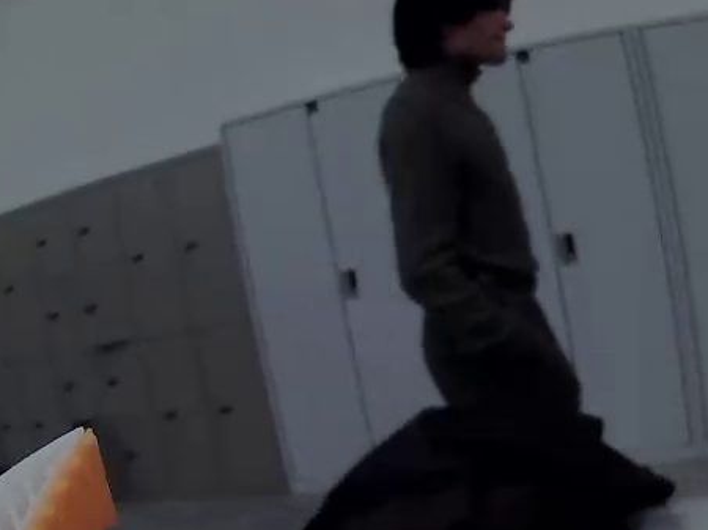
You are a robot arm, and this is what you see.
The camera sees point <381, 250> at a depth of 3.85 meters.
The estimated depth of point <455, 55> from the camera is 1.68 meters.
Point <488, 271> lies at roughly 1.59 meters from the camera.
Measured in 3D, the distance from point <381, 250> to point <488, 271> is 2.26 meters.
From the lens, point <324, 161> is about 3.91 meters away.
